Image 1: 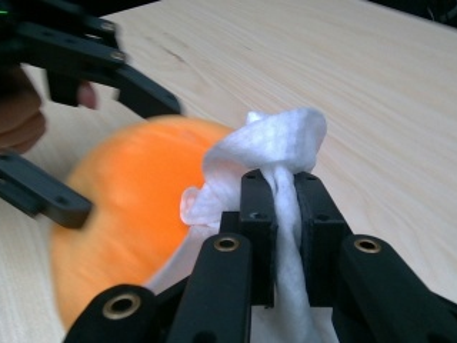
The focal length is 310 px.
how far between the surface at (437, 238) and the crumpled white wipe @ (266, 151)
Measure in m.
0.166
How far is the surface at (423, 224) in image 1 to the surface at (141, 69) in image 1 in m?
0.328
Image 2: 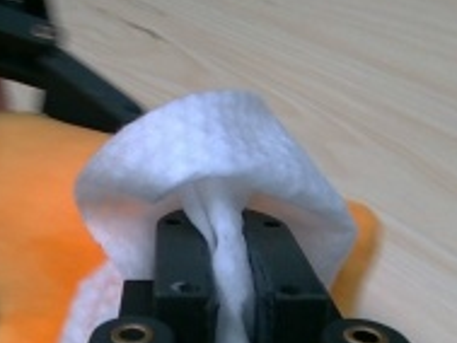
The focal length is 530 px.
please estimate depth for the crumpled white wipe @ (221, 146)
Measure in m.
0.096
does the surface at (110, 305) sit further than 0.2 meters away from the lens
No.
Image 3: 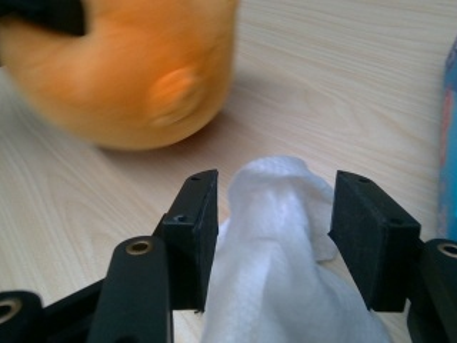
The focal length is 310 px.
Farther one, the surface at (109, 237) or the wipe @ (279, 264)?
surface at (109, 237)
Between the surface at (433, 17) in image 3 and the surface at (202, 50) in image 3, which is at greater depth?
surface at (433, 17) in image 3
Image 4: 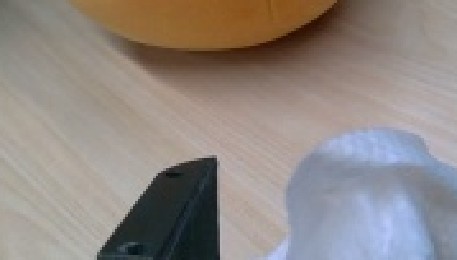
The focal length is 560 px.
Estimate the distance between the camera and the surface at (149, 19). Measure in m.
0.224
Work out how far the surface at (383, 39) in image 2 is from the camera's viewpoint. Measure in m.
0.336
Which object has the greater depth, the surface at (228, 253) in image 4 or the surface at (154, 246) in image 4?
surface at (228, 253) in image 4
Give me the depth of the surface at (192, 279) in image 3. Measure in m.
0.074
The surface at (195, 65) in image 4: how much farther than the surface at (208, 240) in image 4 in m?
0.156
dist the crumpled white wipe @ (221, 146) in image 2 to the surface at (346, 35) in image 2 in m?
0.271
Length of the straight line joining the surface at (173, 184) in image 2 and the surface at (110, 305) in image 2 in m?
0.028
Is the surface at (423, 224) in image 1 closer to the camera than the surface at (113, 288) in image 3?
No.
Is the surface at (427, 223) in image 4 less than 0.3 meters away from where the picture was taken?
Yes.
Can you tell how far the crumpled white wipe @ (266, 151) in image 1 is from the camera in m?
0.105
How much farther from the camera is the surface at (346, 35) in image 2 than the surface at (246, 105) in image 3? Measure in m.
0.097
